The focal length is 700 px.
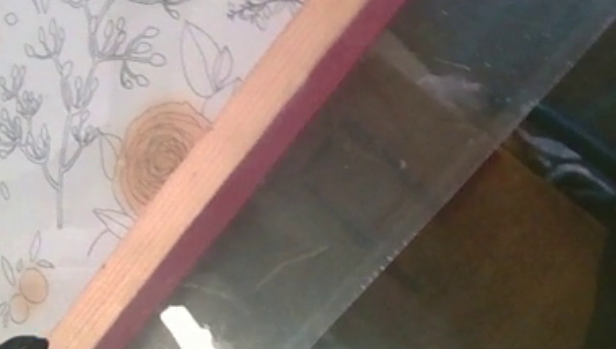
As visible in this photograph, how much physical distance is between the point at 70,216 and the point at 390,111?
0.12 meters

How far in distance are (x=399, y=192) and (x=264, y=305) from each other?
0.165ft

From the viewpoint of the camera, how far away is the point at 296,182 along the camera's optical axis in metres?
0.20

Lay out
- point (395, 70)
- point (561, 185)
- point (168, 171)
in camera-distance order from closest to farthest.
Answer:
point (561, 185), point (395, 70), point (168, 171)

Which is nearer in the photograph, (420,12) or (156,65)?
(420,12)

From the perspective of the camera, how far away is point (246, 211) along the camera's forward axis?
7.95 inches

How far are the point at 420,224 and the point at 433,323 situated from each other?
0.97 inches

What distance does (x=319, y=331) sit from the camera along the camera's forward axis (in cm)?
18.9

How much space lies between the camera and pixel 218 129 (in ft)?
0.63

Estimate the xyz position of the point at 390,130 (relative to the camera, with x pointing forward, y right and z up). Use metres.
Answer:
(0.184, 0.022, 0.012)

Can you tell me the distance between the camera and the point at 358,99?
0.19m

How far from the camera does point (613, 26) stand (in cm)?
16.2

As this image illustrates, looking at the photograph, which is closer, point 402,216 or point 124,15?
point 402,216

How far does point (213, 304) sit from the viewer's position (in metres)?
0.20

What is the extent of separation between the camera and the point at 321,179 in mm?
192

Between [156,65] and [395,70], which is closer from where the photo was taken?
[395,70]

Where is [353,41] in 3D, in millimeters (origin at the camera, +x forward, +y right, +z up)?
(183, 12, 35)

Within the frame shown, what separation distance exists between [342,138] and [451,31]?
4.1 cm

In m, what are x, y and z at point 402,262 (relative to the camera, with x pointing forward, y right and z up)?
(0.180, 0.024, -0.022)

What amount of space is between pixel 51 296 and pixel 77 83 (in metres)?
0.07

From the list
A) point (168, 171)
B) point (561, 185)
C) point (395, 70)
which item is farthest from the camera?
point (168, 171)

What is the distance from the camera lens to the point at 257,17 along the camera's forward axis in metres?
0.21

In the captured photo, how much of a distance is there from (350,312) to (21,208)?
12.5 centimetres
